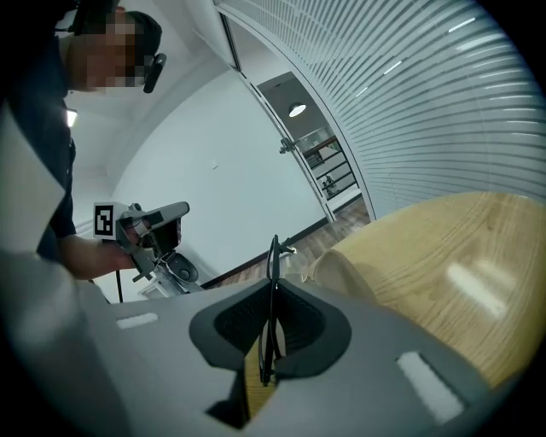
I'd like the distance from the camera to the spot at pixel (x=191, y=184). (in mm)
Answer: Roughly 1520 millimeters.
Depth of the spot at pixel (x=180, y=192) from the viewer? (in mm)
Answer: Looks like 1549 millimeters.
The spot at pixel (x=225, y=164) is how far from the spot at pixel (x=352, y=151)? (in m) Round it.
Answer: My estimate is 1.37 meters.
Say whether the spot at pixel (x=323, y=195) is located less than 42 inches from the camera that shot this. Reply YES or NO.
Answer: NO
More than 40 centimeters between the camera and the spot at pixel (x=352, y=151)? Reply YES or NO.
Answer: YES
